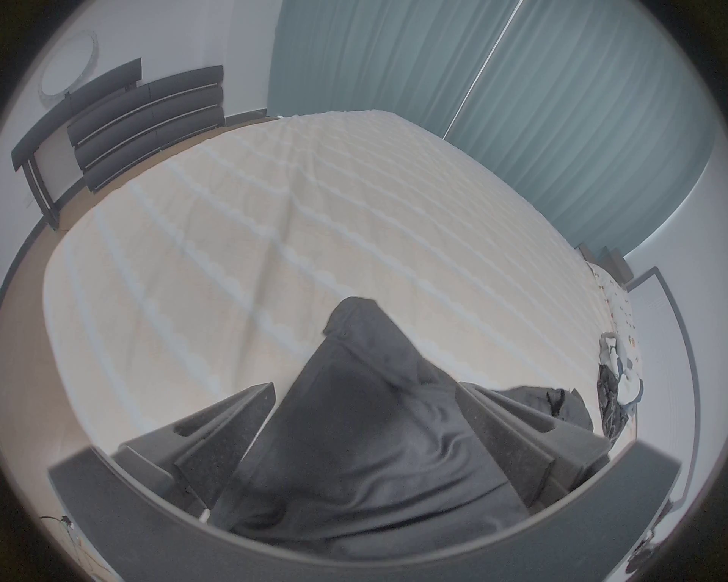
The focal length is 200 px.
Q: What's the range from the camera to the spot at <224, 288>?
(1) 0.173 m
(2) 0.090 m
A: 1
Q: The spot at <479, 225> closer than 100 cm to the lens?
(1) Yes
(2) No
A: 1
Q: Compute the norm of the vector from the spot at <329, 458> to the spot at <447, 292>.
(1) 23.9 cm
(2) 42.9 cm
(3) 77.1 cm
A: 1
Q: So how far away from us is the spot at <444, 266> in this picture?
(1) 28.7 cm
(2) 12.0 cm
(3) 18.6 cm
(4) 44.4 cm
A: 1
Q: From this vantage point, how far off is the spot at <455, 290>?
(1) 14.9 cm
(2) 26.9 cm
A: 2
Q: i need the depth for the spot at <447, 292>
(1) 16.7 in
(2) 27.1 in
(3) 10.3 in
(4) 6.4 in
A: 3
